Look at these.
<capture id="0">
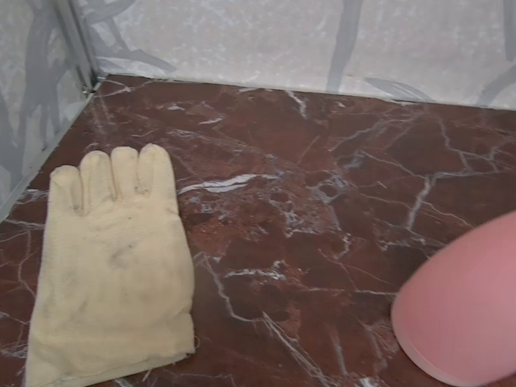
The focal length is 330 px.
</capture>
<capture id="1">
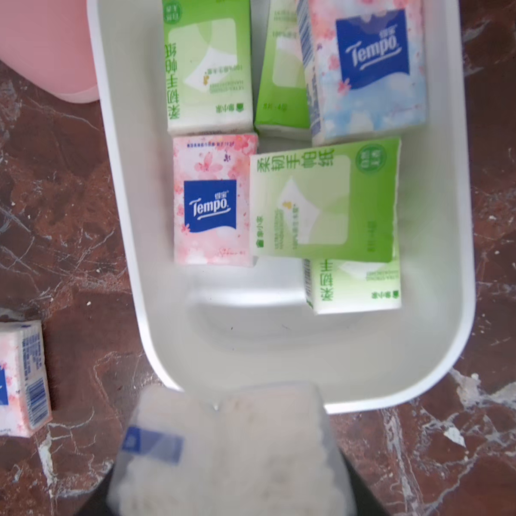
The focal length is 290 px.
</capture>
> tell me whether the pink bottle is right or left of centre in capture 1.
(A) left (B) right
(A) left
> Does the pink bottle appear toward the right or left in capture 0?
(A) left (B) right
(B) right
